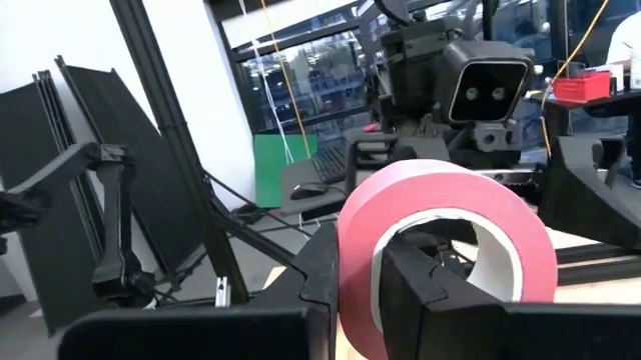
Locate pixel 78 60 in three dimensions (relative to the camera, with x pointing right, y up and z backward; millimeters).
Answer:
(-1994, 966, -2567)

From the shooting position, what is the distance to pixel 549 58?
310.0 cm

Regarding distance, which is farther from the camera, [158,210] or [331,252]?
[158,210]

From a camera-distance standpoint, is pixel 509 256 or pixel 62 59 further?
pixel 62 59

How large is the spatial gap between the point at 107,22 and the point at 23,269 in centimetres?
233.2

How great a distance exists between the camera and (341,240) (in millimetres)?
89

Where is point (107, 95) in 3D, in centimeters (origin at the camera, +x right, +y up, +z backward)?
(-175.3, 68.1, -256.0)

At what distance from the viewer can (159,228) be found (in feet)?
9.475

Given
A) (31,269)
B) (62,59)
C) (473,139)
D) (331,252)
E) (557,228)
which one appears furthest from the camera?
(31,269)

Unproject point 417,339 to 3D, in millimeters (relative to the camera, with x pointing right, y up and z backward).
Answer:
(18, -32, -64)

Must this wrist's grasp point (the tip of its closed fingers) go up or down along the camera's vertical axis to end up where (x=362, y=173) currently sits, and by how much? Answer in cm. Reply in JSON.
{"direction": "up", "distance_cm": 2.3}

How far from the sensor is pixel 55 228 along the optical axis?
2.334 m

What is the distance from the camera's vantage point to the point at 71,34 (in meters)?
2.535

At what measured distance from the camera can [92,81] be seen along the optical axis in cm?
244.2

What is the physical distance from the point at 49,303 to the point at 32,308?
2.362ft

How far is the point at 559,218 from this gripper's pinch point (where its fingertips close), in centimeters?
15.4

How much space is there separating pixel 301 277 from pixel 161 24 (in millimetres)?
3475

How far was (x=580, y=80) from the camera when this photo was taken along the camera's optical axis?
1.803 m

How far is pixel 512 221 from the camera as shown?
0.085 m

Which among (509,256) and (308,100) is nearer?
(509,256)

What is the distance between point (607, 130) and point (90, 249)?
15.117ft

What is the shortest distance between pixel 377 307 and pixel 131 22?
57.4 centimetres

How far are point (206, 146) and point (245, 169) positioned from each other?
1.837 feet

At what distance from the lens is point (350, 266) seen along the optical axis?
8.7cm

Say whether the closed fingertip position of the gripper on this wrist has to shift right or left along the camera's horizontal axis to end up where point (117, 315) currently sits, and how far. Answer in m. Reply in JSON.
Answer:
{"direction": "left", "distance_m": 0.033}

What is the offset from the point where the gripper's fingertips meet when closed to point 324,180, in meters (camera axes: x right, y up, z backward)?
(-0.019, 0.018, -1.017)

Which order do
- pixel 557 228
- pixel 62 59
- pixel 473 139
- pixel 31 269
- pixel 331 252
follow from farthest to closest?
pixel 31 269 > pixel 62 59 > pixel 473 139 > pixel 557 228 > pixel 331 252
